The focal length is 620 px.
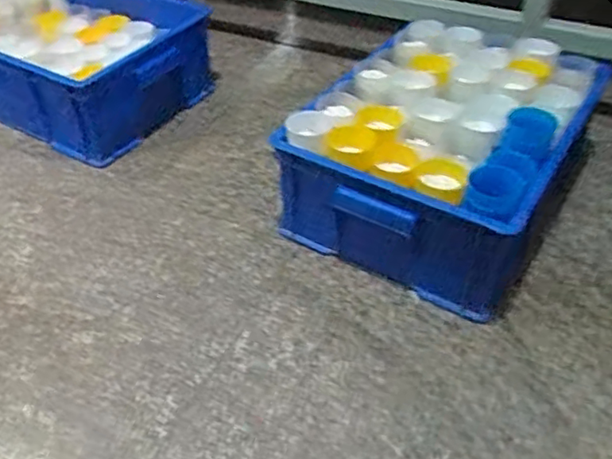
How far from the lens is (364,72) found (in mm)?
943

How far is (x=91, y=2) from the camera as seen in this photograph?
1.308m

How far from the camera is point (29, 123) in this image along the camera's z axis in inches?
43.02

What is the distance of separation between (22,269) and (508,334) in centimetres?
66.6

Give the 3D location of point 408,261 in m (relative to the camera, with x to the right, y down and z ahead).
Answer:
(0.135, 0.042, 0.823)

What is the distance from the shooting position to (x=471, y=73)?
93.7 centimetres

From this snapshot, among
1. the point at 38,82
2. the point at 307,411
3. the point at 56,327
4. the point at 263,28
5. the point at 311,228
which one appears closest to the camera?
the point at 307,411

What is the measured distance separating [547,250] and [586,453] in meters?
0.316

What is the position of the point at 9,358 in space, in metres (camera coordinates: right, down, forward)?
(-0.367, 0.159, 0.759)

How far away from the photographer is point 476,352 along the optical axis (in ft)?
2.525

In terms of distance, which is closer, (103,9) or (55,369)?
(55,369)

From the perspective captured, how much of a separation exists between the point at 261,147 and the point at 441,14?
48.1 cm

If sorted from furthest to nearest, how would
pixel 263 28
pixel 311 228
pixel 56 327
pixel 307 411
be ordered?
pixel 263 28 → pixel 311 228 → pixel 56 327 → pixel 307 411

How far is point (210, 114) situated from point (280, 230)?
0.358m

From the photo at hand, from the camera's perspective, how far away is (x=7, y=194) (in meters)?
0.992

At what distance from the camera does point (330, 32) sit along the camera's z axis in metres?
1.435

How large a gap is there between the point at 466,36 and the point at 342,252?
462 mm

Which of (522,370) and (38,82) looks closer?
(522,370)

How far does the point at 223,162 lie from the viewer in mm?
1057

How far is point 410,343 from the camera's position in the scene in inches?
30.82

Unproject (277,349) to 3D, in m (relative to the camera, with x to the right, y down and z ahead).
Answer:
(-0.035, 0.149, 0.770)

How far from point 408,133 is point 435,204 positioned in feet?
0.412

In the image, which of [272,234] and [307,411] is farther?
[272,234]
